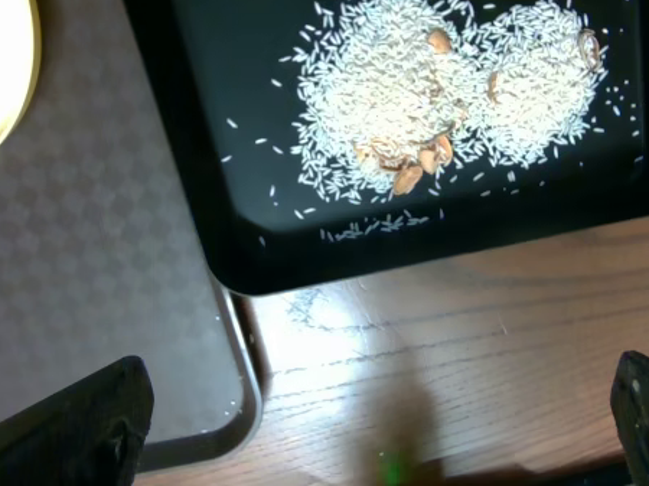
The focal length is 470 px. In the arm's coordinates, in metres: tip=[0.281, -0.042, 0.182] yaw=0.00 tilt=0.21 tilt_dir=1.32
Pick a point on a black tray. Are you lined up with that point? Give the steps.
Black tray: pixel (218, 16)
Spot straight below the gripper: (357, 209)
Error right in the picture: about -0.075 m
Error up in the picture: about 0.108 m
Picture right, in the arm's axes = (cos(yaw), sin(yaw)) = (cos(0.00), sin(0.00)) = (1.000, 0.000)
Picture up, in the arm's axes = (-sin(yaw), cos(yaw)) = (0.000, 1.000)
Move = error right * picture right + error up * picture up = -0.075 * (1.000, 0.000) + 0.108 * (0.000, 1.000) = (-0.075, 0.108) m
Target = tip + move = (0.281, -0.042) + (-0.075, 0.108) = (0.206, 0.066) m
Distance to move = sqrt((-0.075)^2 + 0.108^2) = 0.131 m
Lined up (within 0.02 m)? 0.131 >= 0.02, so no
